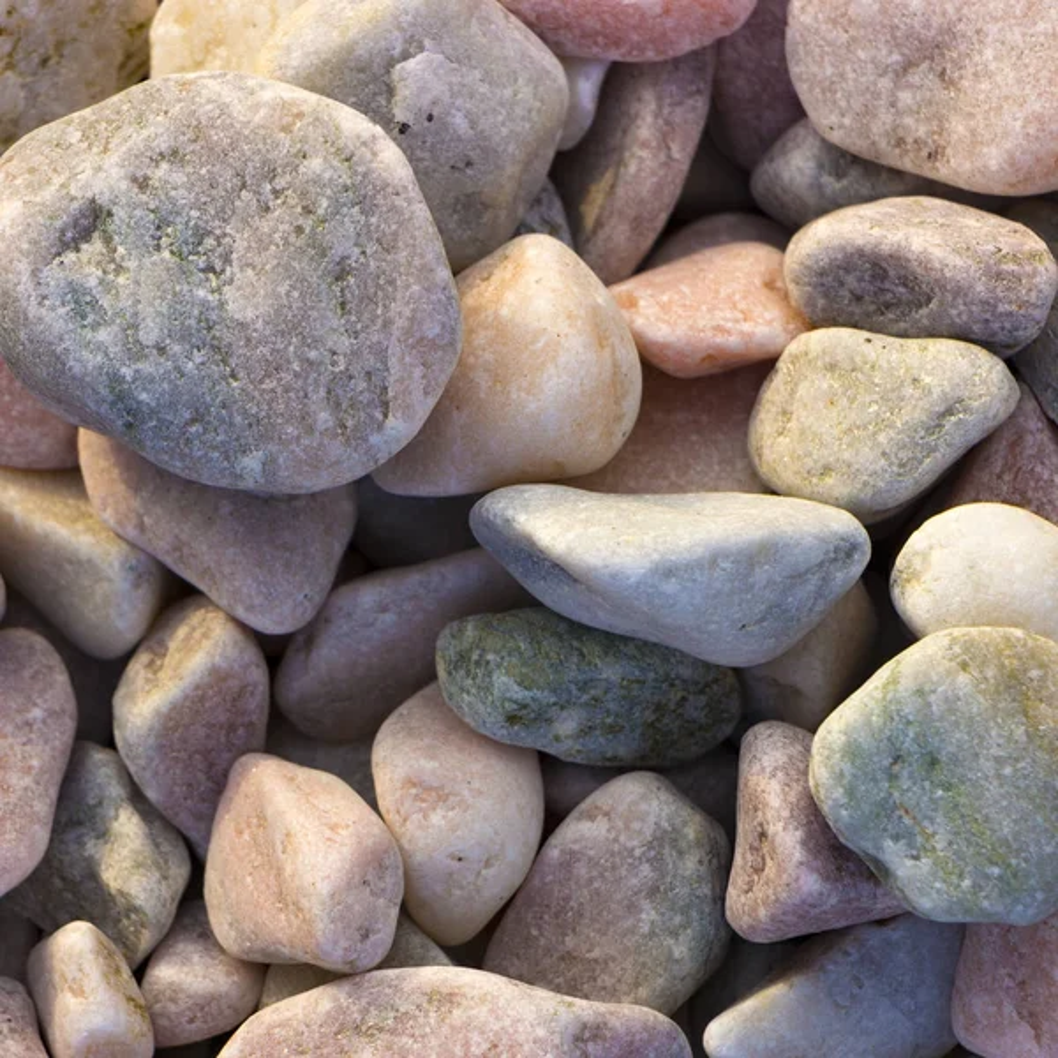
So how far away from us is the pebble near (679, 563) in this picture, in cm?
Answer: 25.7 centimeters
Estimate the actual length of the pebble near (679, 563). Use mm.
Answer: 47 millimeters
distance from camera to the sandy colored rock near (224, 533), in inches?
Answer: 11.1 inches
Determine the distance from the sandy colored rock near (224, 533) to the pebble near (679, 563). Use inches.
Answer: 2.5 inches
